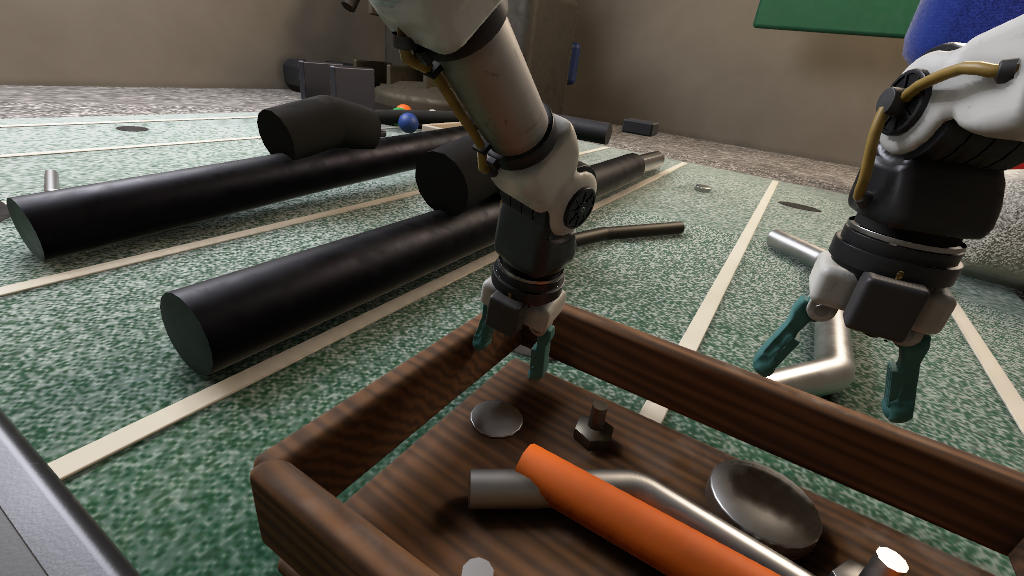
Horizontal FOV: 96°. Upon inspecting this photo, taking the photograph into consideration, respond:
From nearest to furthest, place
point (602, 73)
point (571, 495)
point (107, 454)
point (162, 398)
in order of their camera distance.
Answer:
point (571, 495)
point (107, 454)
point (162, 398)
point (602, 73)

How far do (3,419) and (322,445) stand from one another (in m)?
0.20

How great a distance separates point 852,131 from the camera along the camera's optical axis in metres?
3.17

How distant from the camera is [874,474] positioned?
0.46 m

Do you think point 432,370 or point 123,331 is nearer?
point 432,370

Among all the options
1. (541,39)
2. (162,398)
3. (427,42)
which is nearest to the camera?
(427,42)

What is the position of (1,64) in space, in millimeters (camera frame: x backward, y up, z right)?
(-2331, 1125, -2570)

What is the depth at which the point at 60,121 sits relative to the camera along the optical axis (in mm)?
1722

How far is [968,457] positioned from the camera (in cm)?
41.8

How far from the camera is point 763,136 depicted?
344.8 centimetres

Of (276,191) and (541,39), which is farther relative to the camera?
(541,39)

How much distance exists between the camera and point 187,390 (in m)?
0.55

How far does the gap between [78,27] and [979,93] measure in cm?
370.6

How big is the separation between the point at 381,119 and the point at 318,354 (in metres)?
1.96

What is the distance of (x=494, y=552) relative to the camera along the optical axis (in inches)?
15.90

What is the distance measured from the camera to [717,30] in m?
3.38

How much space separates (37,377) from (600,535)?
65.8 cm

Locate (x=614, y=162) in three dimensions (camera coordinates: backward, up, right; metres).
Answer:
(-1.632, 0.442, 0.361)

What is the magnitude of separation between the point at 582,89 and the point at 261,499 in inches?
166.74

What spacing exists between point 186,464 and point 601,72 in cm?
412.6

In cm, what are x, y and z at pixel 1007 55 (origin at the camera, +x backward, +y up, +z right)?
(-21.4, 10.7, 22.9)

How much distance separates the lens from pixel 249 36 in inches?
128.51

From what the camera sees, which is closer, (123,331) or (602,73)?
(123,331)
